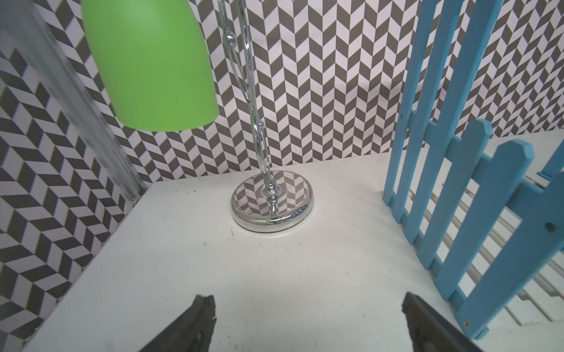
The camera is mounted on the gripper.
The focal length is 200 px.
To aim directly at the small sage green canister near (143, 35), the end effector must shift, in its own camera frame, up.
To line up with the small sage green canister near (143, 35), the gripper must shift left.
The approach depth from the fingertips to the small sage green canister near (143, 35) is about 9.6 centimetres.
